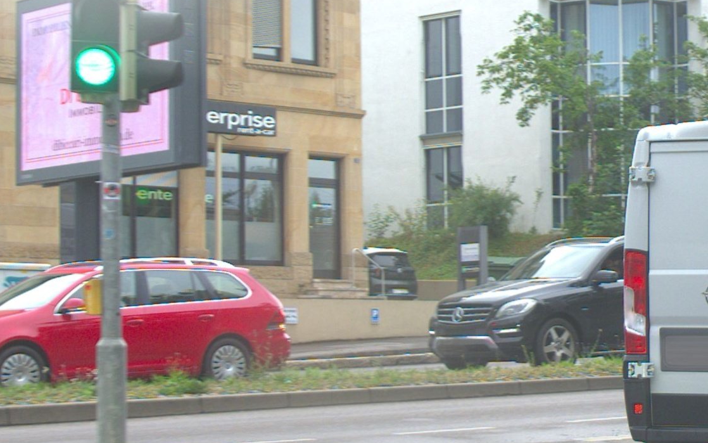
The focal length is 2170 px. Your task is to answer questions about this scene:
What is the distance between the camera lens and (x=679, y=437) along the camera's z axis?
11802mm

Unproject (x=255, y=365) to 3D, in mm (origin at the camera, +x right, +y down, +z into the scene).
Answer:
(-1082, 1568, 23854)

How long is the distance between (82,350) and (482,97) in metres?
36.2

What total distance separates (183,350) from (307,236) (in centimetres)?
2331

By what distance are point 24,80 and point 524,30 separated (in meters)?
18.9

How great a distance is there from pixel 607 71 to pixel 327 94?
37.9 ft

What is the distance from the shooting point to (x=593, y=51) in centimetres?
5349

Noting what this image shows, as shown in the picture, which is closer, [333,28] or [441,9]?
[333,28]

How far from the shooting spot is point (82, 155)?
34074 mm

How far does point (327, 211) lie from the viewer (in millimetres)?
47129

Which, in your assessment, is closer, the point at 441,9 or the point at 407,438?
the point at 407,438

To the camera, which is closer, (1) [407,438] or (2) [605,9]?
(1) [407,438]

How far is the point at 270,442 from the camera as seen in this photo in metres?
16.3

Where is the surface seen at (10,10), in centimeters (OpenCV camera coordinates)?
(-652, -398, 4160)

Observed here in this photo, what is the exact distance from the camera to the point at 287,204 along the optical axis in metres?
49.9

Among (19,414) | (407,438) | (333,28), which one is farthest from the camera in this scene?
(333,28)

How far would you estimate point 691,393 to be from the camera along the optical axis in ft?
38.8

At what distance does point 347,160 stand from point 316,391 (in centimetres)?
2791

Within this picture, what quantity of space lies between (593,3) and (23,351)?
120ft

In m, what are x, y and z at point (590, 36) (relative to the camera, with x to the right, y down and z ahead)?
(5.84, -4.54, 53.40)

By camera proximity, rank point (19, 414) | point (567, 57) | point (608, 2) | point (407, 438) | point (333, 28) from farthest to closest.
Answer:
point (608, 2) → point (567, 57) → point (333, 28) → point (19, 414) → point (407, 438)

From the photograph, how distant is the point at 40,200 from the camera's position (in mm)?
41853

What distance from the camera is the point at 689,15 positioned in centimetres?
5676
